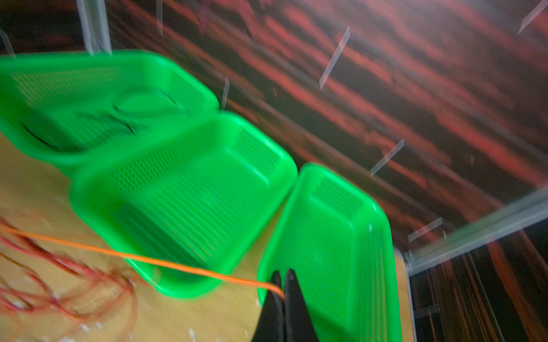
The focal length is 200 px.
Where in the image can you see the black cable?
[39,138]

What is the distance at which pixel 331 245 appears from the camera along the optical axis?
0.50 metres

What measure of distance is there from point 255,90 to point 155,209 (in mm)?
351

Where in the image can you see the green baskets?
[177,190]

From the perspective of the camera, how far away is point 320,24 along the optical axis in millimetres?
383

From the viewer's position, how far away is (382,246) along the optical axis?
1.500ft

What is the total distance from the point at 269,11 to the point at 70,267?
549mm

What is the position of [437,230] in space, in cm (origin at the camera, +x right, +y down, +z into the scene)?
(45.2, 15.4, 52.0)

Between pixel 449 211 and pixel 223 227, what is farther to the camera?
pixel 449 211

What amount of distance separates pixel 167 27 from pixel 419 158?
717 millimetres

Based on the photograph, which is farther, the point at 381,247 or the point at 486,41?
the point at 381,247

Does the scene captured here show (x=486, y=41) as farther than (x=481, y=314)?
No

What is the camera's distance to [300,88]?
46.6 cm

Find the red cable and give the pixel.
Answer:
(65, 266)

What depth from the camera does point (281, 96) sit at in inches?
19.55

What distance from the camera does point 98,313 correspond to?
0.941 feet

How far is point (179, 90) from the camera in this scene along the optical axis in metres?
0.59

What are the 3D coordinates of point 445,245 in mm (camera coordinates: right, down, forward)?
(468, 192, 515)

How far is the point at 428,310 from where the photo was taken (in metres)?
0.49

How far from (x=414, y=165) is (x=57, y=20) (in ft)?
3.34
